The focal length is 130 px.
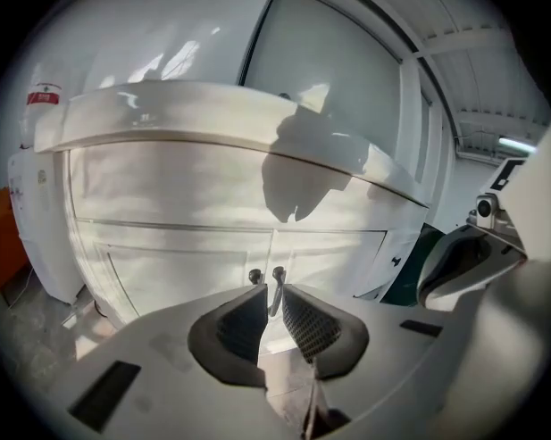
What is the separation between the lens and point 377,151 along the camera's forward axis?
152 millimetres

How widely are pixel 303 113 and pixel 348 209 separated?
15.8cm

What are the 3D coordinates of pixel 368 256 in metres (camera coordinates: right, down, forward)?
(0.227, 0.090, 0.287)

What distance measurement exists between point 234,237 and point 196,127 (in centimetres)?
12.3

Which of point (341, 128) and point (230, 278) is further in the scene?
point (230, 278)

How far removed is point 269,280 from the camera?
0.21 meters

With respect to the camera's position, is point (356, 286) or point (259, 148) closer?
point (259, 148)

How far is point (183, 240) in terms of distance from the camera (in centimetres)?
14.2

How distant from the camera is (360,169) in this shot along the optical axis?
154mm

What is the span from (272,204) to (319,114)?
0.11 m

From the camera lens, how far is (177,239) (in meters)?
0.14

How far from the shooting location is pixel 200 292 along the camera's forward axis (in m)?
0.18

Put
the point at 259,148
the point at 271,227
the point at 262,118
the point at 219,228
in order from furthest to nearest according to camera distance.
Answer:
1. the point at 271,227
2. the point at 219,228
3. the point at 259,148
4. the point at 262,118

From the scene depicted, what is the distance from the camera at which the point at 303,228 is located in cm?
18.8

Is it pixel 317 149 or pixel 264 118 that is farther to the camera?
pixel 317 149

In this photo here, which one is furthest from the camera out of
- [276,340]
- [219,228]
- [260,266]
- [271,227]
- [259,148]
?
[276,340]

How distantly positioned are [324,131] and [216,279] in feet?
0.76

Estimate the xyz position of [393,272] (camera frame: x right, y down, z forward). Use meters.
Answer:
(0.457, 0.205, 0.407)

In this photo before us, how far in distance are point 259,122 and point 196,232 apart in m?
0.13

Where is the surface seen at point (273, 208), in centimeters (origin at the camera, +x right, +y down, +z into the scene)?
(-0.2, -1.4, 16.2)

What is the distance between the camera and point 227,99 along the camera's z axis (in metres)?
0.08

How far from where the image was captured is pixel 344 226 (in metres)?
0.21

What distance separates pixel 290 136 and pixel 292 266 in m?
0.18
